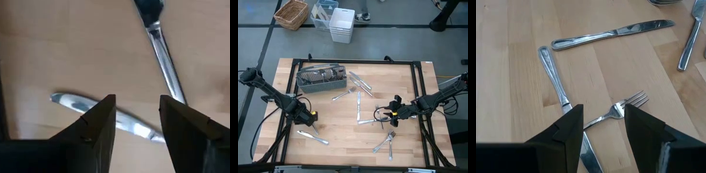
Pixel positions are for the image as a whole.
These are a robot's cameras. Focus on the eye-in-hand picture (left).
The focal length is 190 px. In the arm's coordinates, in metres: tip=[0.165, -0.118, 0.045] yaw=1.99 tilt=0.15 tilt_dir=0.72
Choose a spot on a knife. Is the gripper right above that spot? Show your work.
Knife: pixel (156, 27)
Going straight down, the gripper lands at: (124, 61)
Gap right in the picture ~ 0.024 m
Gap up in the picture ~ 0.030 m
Picture right, in the arm's axes = (cos(yaw), sin(yaw)) = (cos(1.99), sin(1.99)) = (-0.407, 0.913)
Picture up, in the arm's axes = (-sin(yaw), cos(yaw)) = (-0.913, -0.407)
Move = gap right * picture right + gap up * picture up = 0.024 * (-0.407, 0.913) + 0.030 * (-0.913, -0.407) = (-0.037, 0.010) m
Target = tip + move = (0.165, -0.118) + (-0.037, 0.010) = (0.128, -0.108) m
Distance to move = sqrt((-0.037)**2 + 0.010**2) = 0.038 m
Lined up (within 0.02 m)? 0.038 >= 0.02, so no
